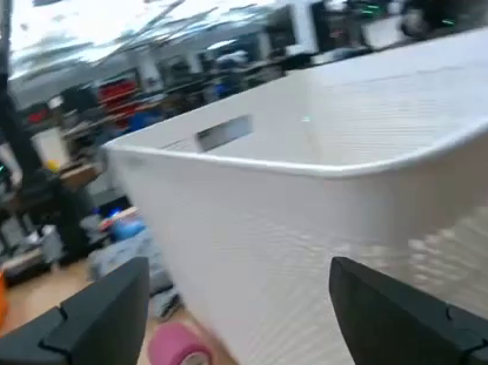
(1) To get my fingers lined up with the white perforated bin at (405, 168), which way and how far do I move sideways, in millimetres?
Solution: right 41 millimetres
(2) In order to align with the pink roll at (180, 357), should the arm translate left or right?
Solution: left
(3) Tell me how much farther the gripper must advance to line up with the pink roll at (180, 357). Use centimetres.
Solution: roughly 16.9 centimetres
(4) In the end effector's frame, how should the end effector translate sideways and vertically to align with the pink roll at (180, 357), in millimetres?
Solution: left 37 millimetres; down 179 millimetres
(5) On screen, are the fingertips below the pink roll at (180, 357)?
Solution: no
